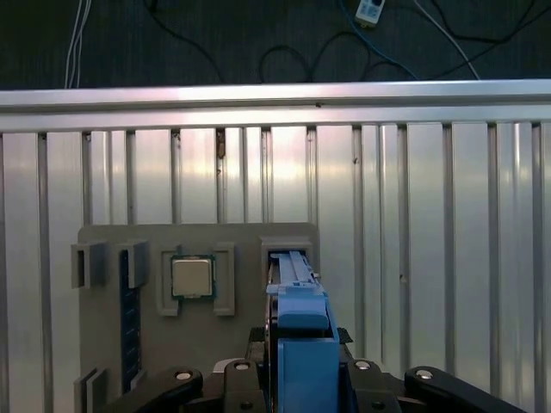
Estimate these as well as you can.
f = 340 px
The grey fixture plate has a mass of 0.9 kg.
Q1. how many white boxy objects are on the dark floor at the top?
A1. just one

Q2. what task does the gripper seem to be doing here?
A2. handling parts at a grey fixture

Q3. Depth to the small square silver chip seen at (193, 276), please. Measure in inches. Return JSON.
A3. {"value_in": 11.0}

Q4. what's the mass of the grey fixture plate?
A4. 0.9 kg

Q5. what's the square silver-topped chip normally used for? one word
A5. Computing

